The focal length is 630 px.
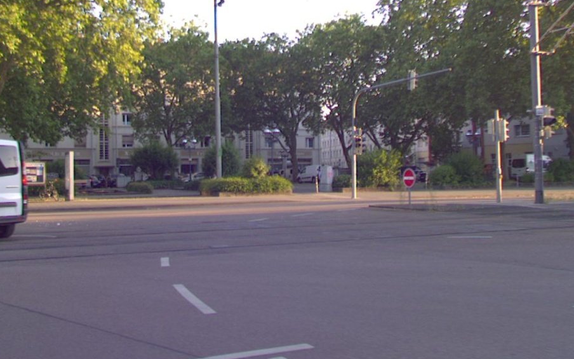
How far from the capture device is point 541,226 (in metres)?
14.5

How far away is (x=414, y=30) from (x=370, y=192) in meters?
35.0

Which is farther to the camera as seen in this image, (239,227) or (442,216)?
(442,216)

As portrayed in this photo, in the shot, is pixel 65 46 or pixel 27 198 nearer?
pixel 27 198

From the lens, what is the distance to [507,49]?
155 ft

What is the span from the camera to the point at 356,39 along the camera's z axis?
218ft

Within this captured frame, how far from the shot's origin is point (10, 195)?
11173mm

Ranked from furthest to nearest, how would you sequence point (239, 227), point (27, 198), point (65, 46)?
point (65, 46)
point (239, 227)
point (27, 198)

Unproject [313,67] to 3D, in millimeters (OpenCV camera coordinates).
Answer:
(2756, -11690, 67881)

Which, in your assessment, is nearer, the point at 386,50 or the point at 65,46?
the point at 65,46

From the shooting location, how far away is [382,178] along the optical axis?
1577 inches

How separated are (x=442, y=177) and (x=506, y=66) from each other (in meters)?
10.1

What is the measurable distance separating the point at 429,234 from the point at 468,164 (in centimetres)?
3194

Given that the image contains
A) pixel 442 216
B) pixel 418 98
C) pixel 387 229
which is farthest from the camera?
pixel 418 98

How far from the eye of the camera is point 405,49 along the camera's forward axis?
199 feet

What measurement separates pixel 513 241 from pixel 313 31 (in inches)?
2485

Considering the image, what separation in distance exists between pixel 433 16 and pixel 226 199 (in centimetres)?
3597

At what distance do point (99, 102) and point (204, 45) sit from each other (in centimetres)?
3113

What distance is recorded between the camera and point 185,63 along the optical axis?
6349cm

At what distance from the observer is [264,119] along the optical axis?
78.0 metres

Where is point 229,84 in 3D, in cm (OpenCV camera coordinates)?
(-698, -1106, 7527)

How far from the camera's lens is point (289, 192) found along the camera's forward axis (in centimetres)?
3682

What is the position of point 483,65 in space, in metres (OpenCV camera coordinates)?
(14.30, -8.18, 47.61)
